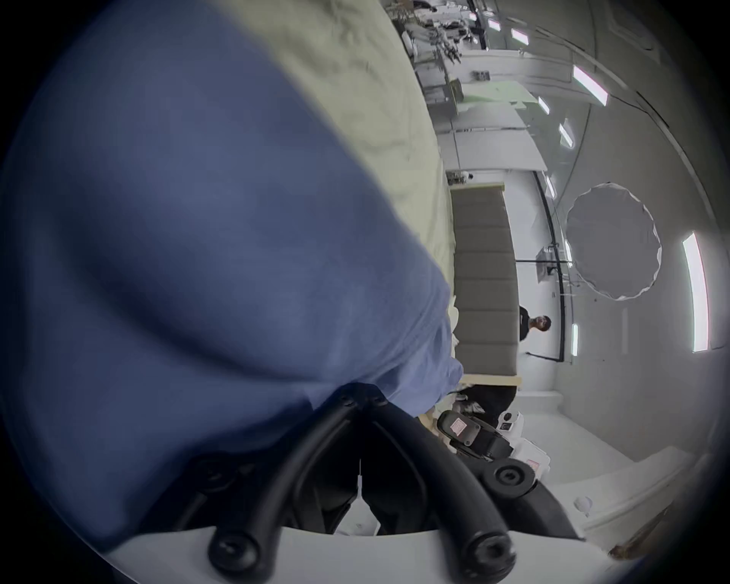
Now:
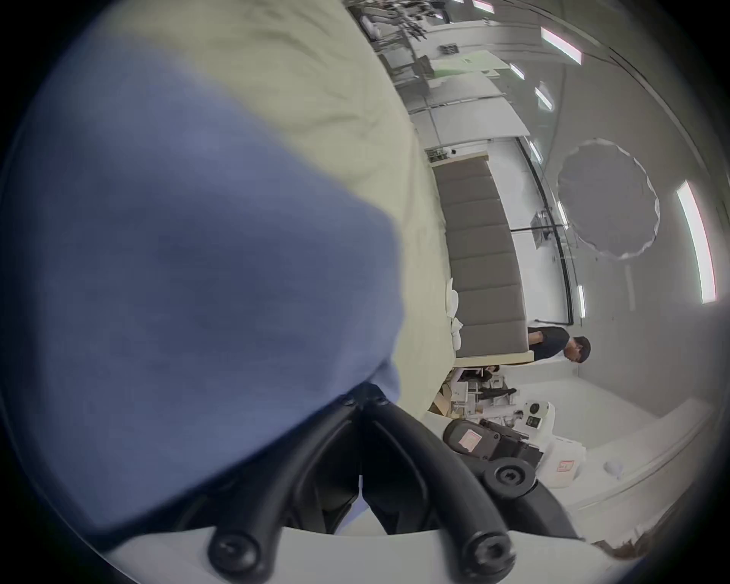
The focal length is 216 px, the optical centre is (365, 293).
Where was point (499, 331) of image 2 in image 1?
[492, 352]
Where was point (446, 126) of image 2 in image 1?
[467, 151]
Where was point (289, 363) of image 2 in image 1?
[368, 310]
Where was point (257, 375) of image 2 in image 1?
[352, 312]
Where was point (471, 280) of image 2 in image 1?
[471, 301]
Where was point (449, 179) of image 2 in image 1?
[464, 203]
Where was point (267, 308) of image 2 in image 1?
[363, 269]
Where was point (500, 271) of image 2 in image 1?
[500, 297]
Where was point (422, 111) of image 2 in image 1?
[447, 133]
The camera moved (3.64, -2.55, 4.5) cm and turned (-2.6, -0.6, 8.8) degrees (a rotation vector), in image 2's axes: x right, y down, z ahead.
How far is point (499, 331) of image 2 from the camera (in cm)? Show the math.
In image 1: (492, 352)
Lens distortion: too large to triangulate
Depth ≈ 85.8 cm
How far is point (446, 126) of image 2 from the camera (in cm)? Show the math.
In image 1: (467, 151)
Lens distortion: too large to triangulate
Depth ≈ 226.6 cm
